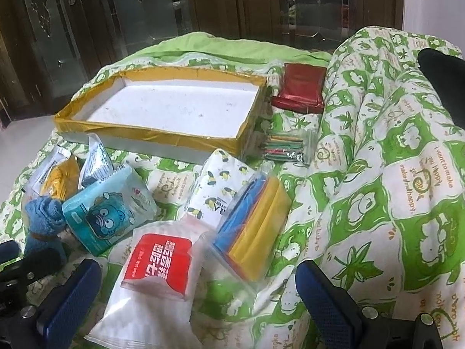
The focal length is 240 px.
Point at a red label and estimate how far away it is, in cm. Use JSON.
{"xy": [159, 256], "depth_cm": 15.9}
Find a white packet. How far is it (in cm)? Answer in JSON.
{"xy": [138, 321], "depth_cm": 12.4}
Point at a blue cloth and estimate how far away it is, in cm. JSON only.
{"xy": [46, 219], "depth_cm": 17.1}
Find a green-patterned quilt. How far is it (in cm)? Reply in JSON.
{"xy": [401, 209], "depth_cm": 8.9}
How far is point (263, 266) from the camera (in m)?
0.164
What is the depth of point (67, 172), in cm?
22.4
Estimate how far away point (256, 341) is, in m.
0.132
